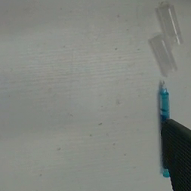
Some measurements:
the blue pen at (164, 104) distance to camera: 0.317 metres
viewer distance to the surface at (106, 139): 0.321 metres
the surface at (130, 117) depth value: 0.317 metres
